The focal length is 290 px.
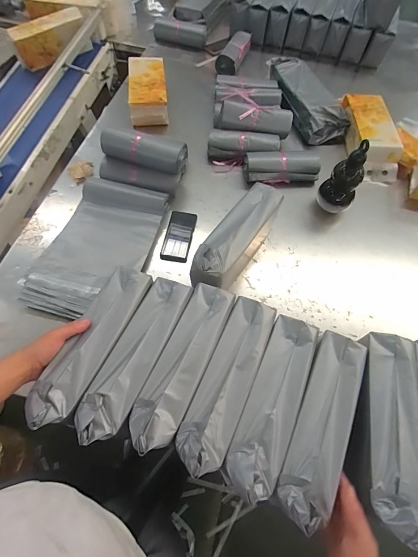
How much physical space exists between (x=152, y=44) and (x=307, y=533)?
1.742 meters

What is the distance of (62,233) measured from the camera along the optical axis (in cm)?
81.4

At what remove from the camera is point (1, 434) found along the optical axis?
115.9cm

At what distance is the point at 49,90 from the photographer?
113.9cm

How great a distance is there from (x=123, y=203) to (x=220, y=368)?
552 millimetres

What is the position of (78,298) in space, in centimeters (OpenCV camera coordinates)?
(-31.2, 4.9, 70.4)

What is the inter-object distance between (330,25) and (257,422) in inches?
65.13

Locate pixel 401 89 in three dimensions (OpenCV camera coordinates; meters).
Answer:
(0.902, -0.888, 1.380)

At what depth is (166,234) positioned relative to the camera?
84.4 centimetres

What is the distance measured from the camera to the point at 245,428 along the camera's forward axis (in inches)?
19.56

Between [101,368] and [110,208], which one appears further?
[110,208]

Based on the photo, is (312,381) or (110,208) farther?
(110,208)

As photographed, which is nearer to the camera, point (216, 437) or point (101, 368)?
point (216, 437)

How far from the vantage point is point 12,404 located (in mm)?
1227

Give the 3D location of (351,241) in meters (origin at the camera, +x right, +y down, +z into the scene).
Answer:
(0.452, -0.117, 0.929)

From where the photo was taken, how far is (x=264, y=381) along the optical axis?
0.533m

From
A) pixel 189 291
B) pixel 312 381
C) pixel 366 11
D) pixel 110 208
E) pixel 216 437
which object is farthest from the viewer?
pixel 366 11

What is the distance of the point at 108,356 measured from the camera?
54.9 cm

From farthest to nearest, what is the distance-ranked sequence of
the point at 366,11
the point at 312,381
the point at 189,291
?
the point at 366,11, the point at 189,291, the point at 312,381

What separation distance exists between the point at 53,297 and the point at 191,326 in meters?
0.373

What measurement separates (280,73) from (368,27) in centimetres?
53.0

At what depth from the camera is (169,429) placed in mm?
483

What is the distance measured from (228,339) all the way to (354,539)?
1.093 ft
